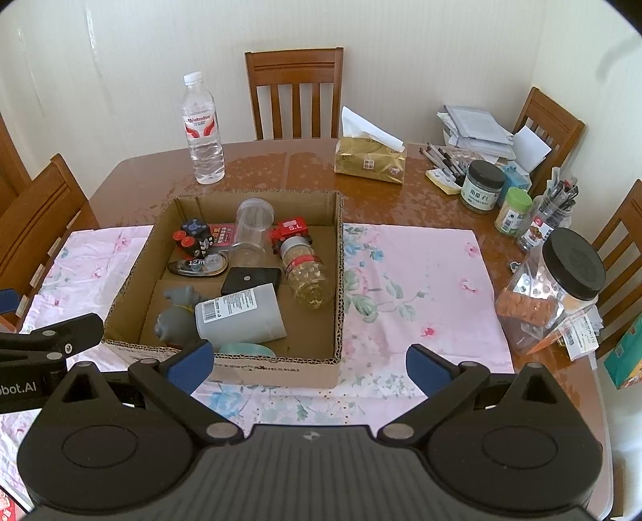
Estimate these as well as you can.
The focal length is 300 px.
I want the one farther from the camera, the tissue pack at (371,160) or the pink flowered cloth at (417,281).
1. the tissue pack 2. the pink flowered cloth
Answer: 1.
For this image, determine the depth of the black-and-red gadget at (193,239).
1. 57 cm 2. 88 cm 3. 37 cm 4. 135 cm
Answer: 3.
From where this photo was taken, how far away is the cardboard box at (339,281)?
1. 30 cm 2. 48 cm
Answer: 1.
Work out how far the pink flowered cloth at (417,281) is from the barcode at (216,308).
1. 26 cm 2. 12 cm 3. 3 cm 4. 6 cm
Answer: 1.
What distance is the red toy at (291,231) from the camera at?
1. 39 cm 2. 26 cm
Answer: 1.
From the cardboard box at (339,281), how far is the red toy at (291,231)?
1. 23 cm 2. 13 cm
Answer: 2.
